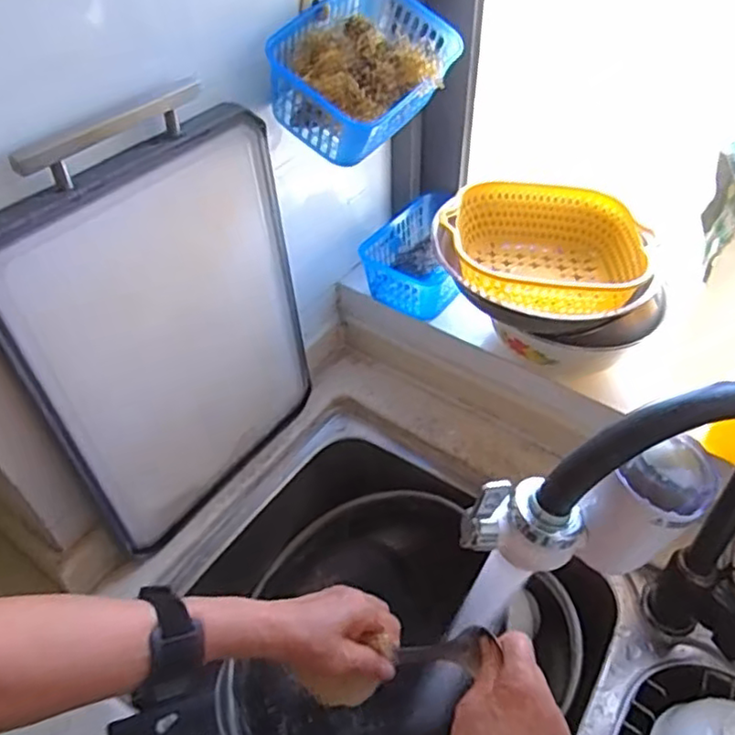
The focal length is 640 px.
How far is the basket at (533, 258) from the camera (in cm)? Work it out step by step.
Endpoints: (438, 217), (651, 236)
True size ~ 21.8 cm
Size in pixels = sqrt((651 - 438)**2 + (236 - 217)**2) = 214 px
Distance from the camera = focal length * true size / size in pixels = 640 * 21.8 / 214 = 65.2 cm
